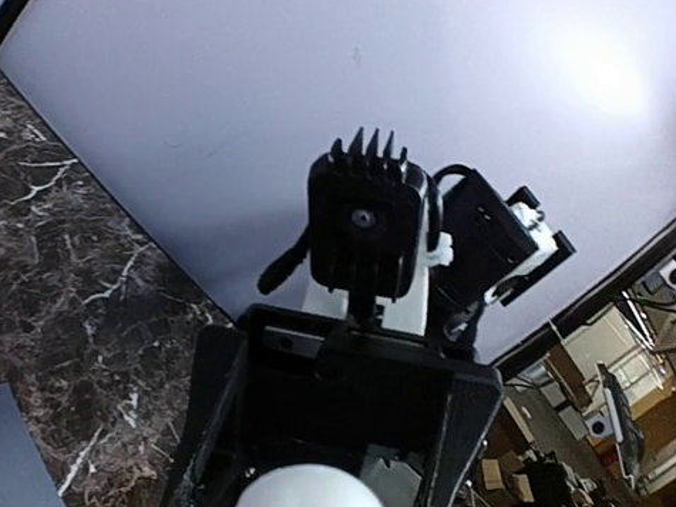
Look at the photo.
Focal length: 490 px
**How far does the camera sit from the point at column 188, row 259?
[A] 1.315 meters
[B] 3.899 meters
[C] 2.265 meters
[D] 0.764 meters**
[D] 0.764 meters

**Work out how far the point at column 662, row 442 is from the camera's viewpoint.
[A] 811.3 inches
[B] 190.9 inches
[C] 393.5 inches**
[B] 190.9 inches

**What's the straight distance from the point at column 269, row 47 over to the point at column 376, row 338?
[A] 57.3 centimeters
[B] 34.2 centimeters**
[A] 57.3 centimeters

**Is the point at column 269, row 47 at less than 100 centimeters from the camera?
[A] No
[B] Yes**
[B] Yes

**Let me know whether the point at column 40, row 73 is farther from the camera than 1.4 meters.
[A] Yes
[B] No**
[B] No

